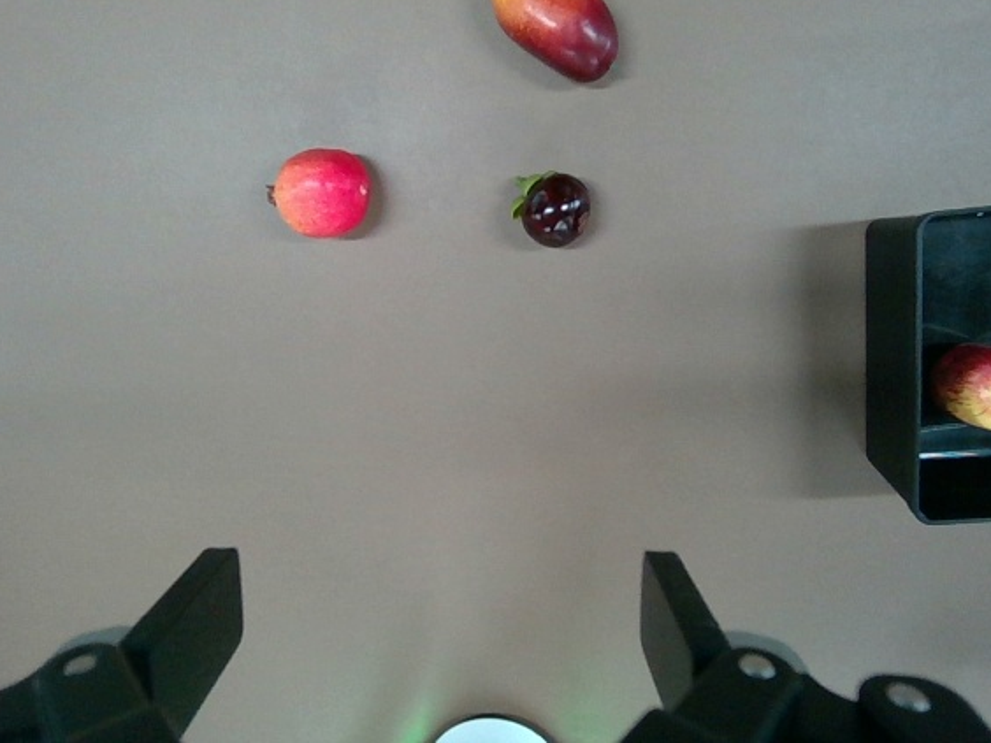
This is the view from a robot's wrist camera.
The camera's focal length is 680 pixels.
left/right + up/down from the gripper axis to the small red apple seen at (320, 190)
I need it in centimeters. Left: 12.2 centimeters and up: 14.0 centimeters
Tool tip moves 81 centimeters along its heading. Still short of the small red apple seen at (320, 190) afterwards? Yes or no? No
